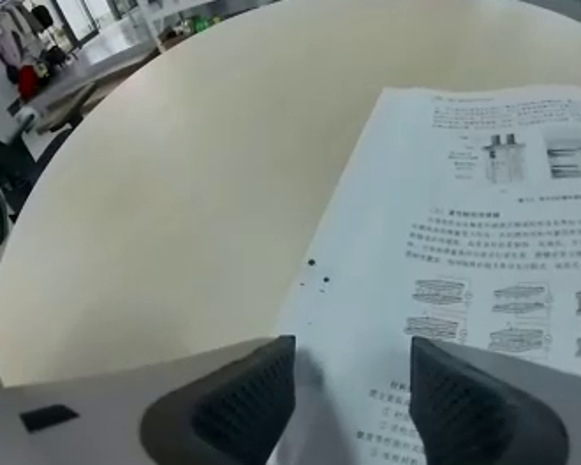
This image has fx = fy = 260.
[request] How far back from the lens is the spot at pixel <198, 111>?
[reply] about 0.249 m
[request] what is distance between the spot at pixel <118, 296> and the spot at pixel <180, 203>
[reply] about 0.073 m
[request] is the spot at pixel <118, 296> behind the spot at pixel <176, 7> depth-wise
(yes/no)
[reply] no
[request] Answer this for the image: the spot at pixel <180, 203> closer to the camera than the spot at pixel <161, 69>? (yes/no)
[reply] yes
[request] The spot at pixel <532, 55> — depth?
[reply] about 0.185 m
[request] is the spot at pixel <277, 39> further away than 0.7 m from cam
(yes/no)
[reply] no
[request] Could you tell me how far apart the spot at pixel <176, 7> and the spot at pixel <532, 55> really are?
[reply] about 2.503 m
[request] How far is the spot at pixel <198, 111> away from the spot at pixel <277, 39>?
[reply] about 0.169 m
